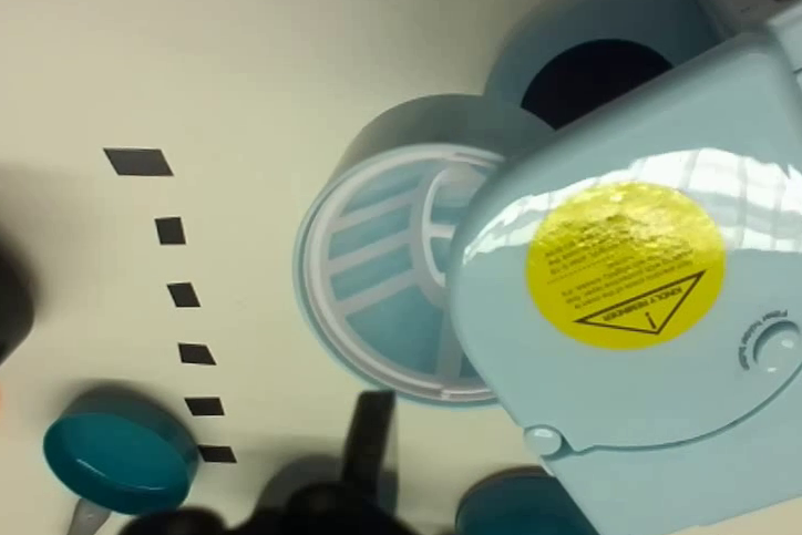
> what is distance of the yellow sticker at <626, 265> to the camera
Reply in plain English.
Depth: 26.8 centimeters.
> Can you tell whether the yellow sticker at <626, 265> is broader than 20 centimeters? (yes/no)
no
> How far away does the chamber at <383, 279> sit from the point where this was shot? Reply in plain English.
About 33.2 centimeters.
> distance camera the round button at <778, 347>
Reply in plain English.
The camera is 27.7 centimeters from the round button at <778, 347>.
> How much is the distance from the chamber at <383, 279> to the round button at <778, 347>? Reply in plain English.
Around 15.2 centimeters.
